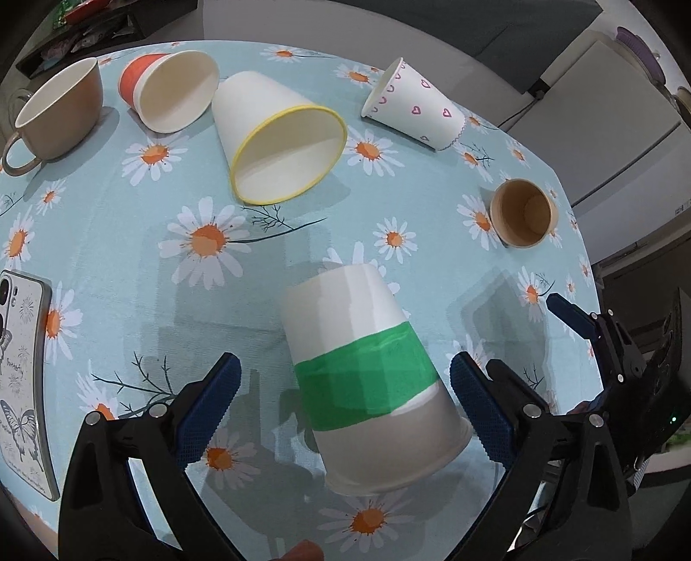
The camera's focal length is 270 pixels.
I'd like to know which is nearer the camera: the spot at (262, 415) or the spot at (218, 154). The spot at (262, 415)
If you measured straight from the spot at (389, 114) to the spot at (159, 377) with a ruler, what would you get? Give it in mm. About 273 millimeters
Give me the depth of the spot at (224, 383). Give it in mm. About 93 millimeters
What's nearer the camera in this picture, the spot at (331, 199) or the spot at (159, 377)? The spot at (159, 377)
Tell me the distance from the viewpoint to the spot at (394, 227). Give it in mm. About 199 millimeters
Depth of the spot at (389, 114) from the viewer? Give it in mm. About 212 millimeters
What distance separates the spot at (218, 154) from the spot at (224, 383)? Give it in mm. About 167 millimeters
